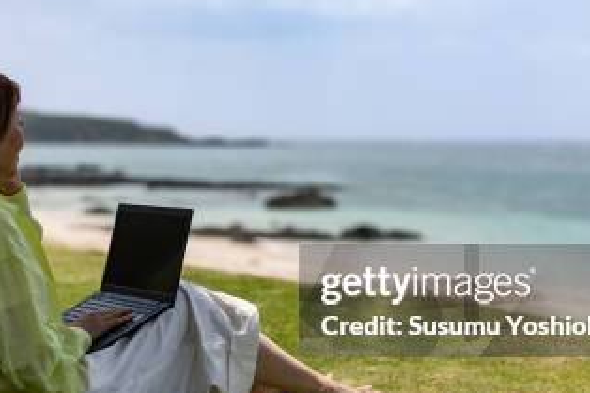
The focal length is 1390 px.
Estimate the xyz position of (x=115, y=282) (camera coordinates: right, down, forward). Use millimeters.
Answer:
(-688, 332, 5314)

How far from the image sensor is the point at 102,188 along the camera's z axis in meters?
57.1

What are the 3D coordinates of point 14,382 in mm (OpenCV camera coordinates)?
(-908, 603, 4461)

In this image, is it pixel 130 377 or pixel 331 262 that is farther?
pixel 331 262

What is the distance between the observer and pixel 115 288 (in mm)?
5299

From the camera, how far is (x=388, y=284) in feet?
36.1

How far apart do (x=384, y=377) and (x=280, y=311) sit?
2.44m

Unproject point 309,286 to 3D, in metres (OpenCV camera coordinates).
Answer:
(0.10, 0.68, 10.50)

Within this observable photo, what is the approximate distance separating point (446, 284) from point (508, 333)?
3112 mm

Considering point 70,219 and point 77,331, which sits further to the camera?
point 70,219

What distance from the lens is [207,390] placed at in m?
5.02

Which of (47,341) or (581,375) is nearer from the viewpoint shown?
(47,341)

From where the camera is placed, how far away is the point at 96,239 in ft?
71.7

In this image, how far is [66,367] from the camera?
14.9 ft

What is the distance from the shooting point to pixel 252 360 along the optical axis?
5.07 metres

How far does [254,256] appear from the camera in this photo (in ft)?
60.4

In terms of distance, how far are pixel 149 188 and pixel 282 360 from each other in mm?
54783

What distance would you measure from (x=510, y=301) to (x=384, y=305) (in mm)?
1176

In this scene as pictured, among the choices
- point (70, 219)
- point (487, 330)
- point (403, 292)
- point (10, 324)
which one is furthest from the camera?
point (70, 219)

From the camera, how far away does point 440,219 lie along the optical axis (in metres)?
50.4

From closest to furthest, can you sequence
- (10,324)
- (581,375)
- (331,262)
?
(10,324) → (581,375) → (331,262)

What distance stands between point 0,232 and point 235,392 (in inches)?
45.0

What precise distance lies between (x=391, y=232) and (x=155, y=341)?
3515 cm
